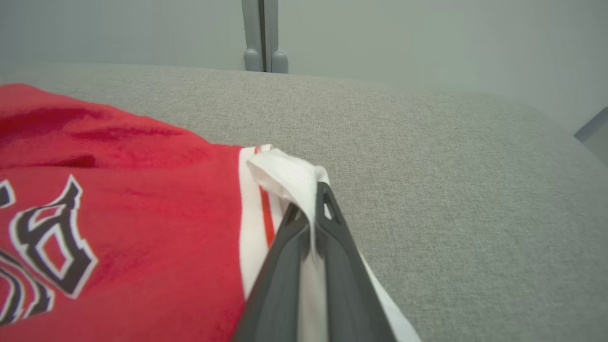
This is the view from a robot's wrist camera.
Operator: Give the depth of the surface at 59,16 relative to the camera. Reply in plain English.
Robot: About 20.3 inches.
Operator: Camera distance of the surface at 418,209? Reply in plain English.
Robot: Maybe 6.2 inches.
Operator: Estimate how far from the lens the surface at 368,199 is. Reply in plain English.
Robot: Roughly 6.2 inches.
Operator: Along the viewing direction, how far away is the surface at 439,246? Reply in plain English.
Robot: That's 5.5 inches.
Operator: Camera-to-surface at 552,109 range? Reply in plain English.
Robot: Estimated at 25.6 inches.
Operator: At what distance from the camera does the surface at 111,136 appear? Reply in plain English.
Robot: Depth: 5.6 inches.
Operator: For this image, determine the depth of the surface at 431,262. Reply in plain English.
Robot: It's roughly 5.3 inches from the lens.
